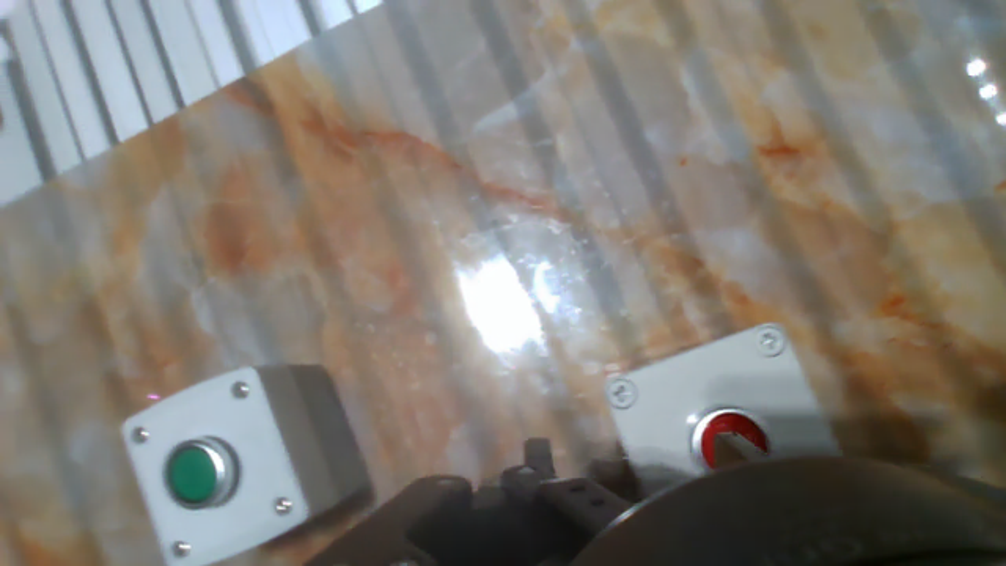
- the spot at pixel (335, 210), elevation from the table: 0.000 metres
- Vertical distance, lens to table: 0.369 metres
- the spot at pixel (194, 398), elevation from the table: 0.074 metres
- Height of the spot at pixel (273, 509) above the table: 0.073 metres
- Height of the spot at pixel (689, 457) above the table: 0.086 metres
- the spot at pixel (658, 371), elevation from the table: 0.085 metres
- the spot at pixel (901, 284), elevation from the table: 0.000 metres
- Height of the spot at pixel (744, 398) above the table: 0.086 metres
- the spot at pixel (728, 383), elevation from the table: 0.085 metres
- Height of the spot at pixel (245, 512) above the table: 0.074 metres
